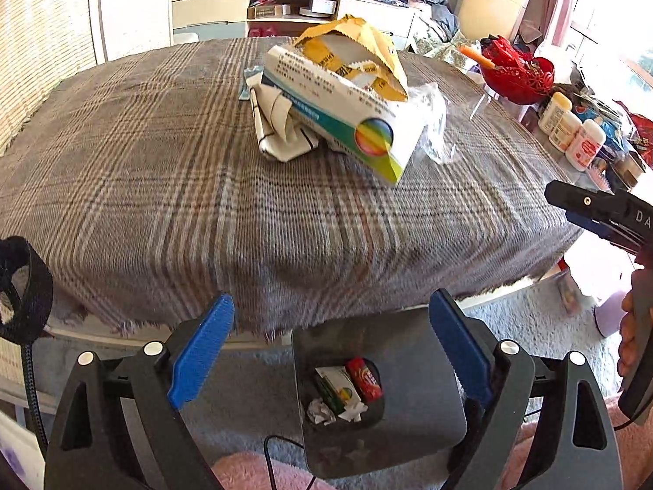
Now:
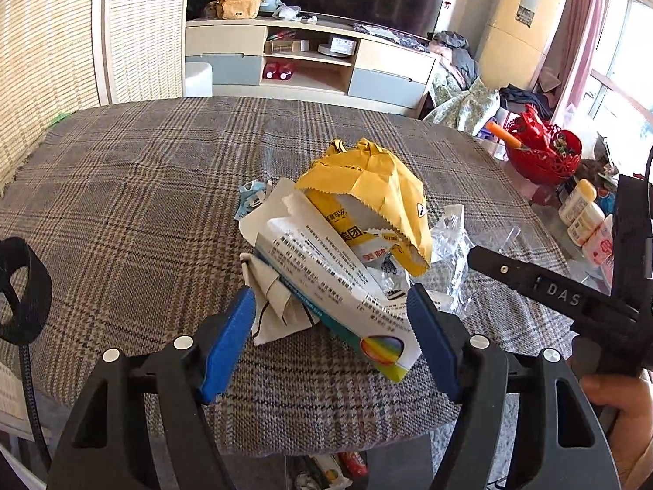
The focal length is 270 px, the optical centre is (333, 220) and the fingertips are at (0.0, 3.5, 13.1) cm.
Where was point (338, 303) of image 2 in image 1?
[331, 93]
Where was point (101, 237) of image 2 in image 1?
[115, 130]
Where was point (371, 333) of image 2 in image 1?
[362, 118]
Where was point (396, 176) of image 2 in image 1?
[368, 25]
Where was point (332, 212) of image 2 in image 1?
[322, 58]
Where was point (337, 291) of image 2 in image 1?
[329, 81]
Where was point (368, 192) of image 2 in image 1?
[347, 29]
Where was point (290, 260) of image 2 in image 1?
[292, 66]
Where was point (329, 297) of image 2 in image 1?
[324, 89]
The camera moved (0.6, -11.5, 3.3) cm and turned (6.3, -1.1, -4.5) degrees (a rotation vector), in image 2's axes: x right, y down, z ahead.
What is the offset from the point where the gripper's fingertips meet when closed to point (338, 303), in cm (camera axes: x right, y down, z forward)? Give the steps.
Match in image 1: (331, 93)
Lens distortion: too large to triangulate
Depth by eye: about 14.6 cm
Right of the camera = (x - centre x) * depth / focal length = (338 - 333) * 14.6 / 270 = 0.3 cm
Down from the camera = (y - centre y) * depth / focal length = (303 - 220) * 14.6 / 270 = 4.5 cm
Offset = (right, down, depth) - fingertips = (0.3, 4.5, 14.6) - (0.0, 3.5, 13.1) = (0.3, 1.0, 1.5) cm
Between the fingers? maybe
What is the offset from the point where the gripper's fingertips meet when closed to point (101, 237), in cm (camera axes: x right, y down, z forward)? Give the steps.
Match in image 1: (115, 130)
Lens distortion: too large to triangulate
Depth by eye: about 20.0 cm
Right of the camera: about -23.8 cm
Down from the camera: about 1.7 cm
Offset = (right, down, depth) - fingertips = (-23.8, 1.7, 20.0) - (0.0, 3.5, 13.1) = (-23.8, -1.8, 6.9) cm
Between the fingers? no
